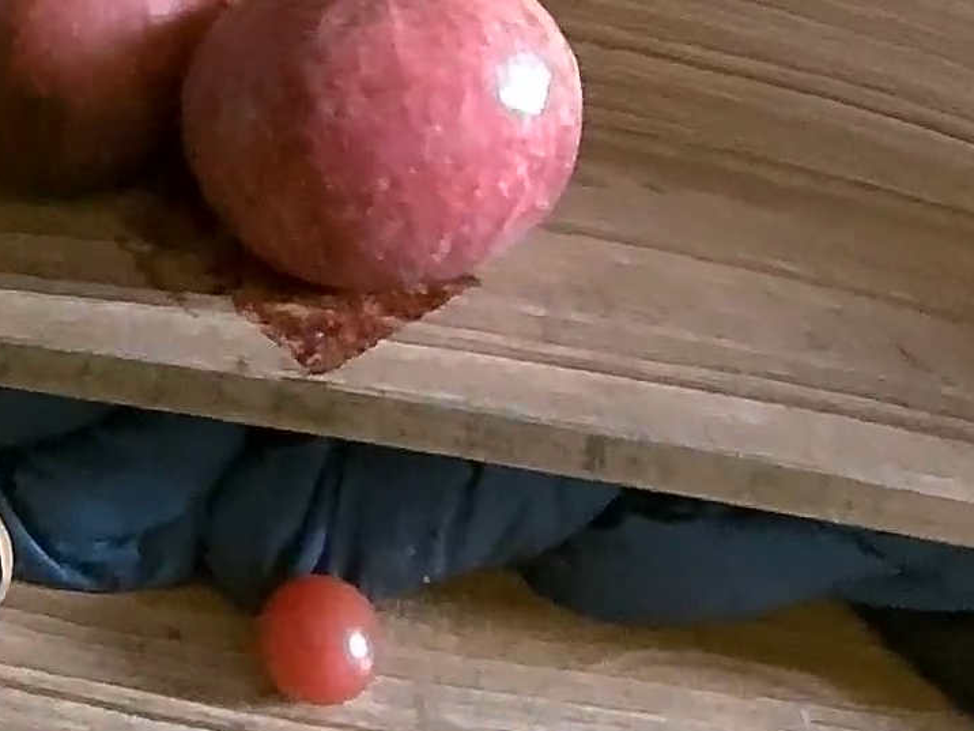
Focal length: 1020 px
gripper opening for the cherry tomato at (x=320, y=622) (mm):
23
depth at the cherry tomato at (x=320, y=622) (mm):
194
